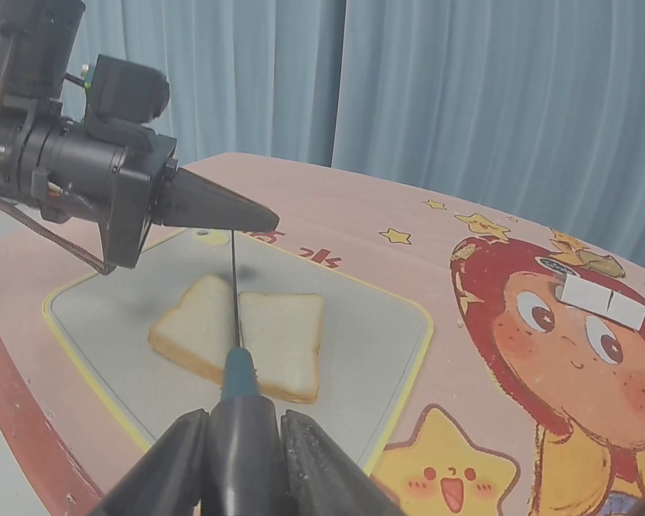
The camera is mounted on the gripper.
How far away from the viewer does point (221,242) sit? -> 28.3 centimetres
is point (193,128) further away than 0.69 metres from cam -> Yes
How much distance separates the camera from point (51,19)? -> 8.0 centimetres
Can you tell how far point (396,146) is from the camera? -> 95.5 centimetres
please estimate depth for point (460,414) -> 16.4 centimetres
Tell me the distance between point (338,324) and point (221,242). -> 14.6 centimetres
